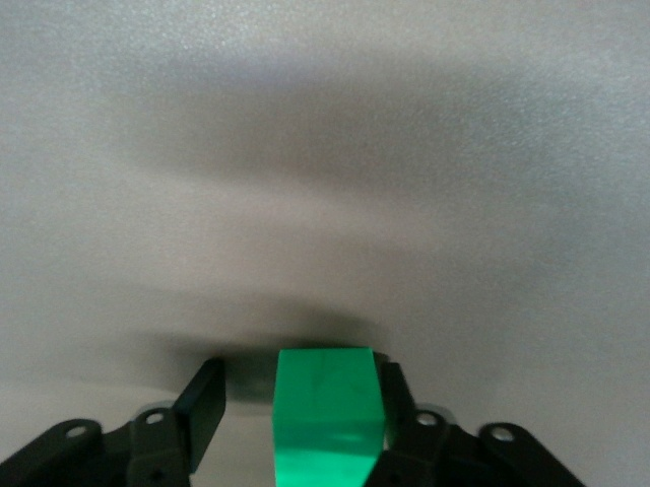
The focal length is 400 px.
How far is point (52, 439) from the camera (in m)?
0.101
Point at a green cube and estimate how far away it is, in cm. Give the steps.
Position in the image: (327, 406)
Opposite edges: (272, 416), (385, 416)
Size in pixels = 385 - 272 = 113 px
True size ≈ 3.5 cm
Distance from the camera = focal length · true size / size in pixels = 400 · 3.5 / 113 = 12.4 cm
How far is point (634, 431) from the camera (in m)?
0.166
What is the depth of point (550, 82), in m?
0.110
